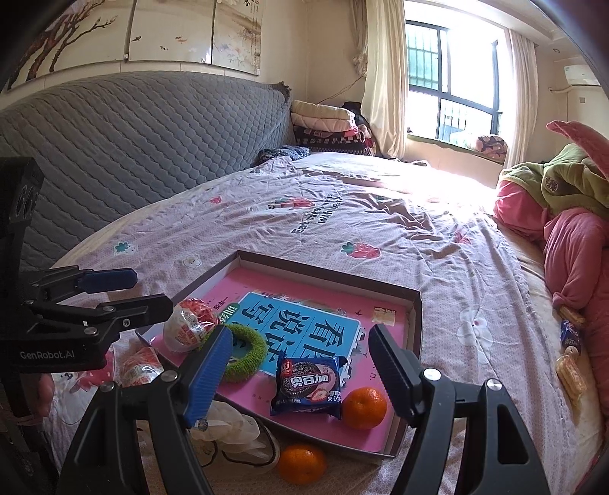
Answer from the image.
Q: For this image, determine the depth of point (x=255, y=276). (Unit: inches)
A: I'd say 14.8 in.
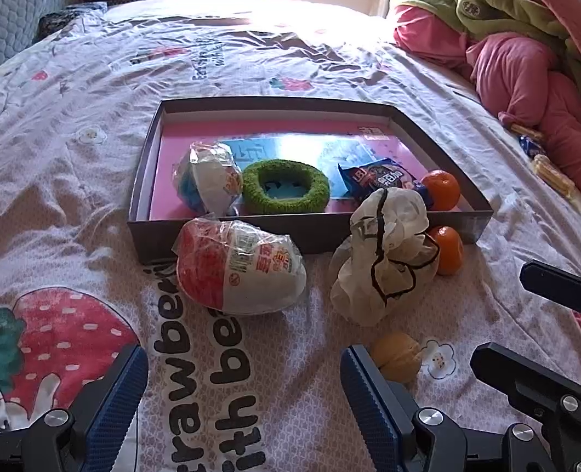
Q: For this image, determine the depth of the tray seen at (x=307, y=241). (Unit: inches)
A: I'd say 9.5 in.
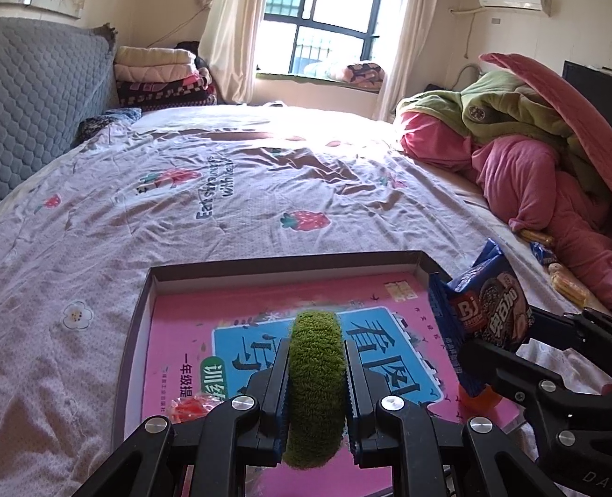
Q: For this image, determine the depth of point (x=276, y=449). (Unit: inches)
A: I'd say 2.5 in.
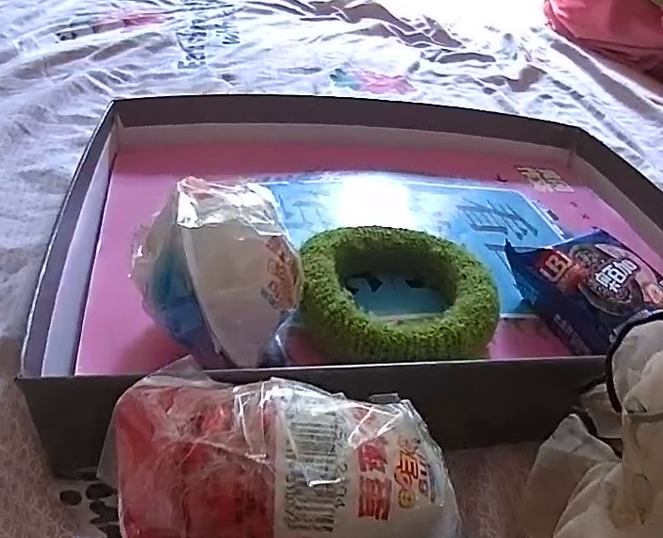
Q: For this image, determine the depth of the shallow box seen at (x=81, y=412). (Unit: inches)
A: I'd say 5.3 in.
